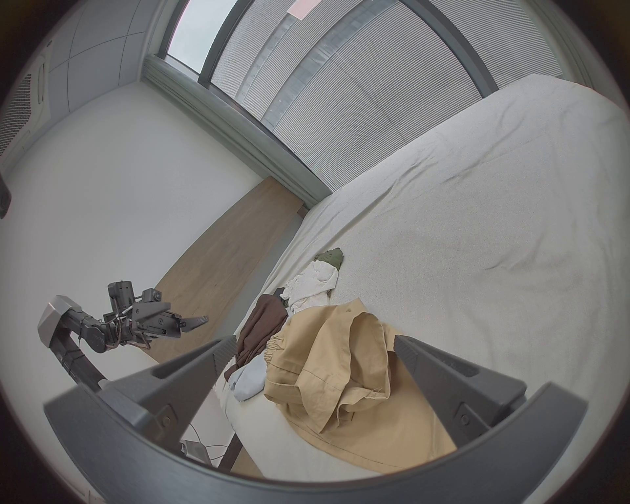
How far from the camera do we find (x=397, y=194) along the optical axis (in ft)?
1.75

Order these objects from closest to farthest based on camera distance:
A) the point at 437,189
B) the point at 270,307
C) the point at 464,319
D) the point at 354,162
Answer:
the point at 464,319, the point at 437,189, the point at 270,307, the point at 354,162

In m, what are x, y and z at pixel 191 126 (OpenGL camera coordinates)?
(-1.091, 1.119, -1.082)

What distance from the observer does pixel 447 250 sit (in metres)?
0.27

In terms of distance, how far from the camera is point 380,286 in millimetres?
347

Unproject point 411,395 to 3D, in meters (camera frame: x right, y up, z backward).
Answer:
(0.126, -0.185, -0.161)

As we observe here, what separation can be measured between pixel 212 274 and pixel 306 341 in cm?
81.3

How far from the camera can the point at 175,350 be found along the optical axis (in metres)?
0.62

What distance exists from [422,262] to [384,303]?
11.0 cm

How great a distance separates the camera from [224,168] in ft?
3.95

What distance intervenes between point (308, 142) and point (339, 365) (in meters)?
1.42

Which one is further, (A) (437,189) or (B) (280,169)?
(B) (280,169)

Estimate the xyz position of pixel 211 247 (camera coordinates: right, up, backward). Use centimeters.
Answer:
(-61.3, 3.3, -91.7)

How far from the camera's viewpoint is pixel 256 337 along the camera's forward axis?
50.2 centimetres

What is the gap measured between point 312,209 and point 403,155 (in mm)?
828

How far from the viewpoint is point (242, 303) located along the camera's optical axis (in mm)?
923

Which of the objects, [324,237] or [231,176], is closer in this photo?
[324,237]

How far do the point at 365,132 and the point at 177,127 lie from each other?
154.2 cm

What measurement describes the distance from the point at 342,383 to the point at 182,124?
1955 mm

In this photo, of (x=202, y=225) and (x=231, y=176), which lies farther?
(x=231, y=176)

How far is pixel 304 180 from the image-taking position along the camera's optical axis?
1.30m

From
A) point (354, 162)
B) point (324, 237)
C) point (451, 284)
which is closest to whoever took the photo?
point (451, 284)

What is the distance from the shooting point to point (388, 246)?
40.8cm
